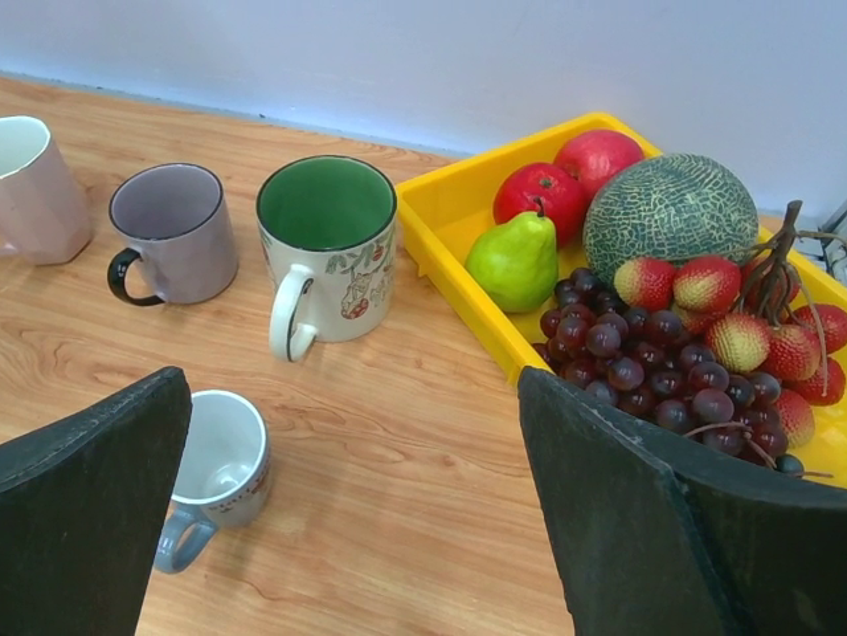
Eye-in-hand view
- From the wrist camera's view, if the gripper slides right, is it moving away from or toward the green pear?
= toward
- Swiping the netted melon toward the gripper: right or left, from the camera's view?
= left
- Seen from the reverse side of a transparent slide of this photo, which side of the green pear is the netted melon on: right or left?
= left
